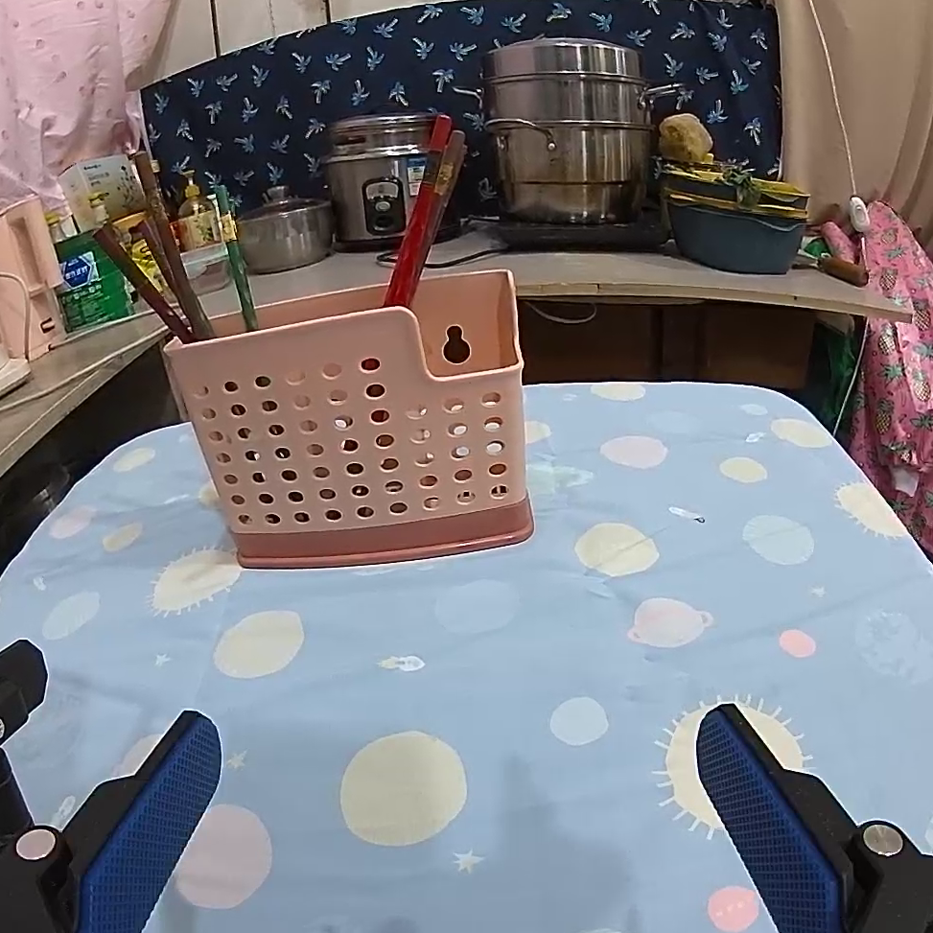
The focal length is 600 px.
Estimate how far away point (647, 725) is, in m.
0.24
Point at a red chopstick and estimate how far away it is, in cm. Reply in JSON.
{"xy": [400, 291], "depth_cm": 28.8}
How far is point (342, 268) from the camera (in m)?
0.90
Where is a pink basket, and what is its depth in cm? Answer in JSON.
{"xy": [358, 429], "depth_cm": 29.8}
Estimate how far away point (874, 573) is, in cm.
28.7
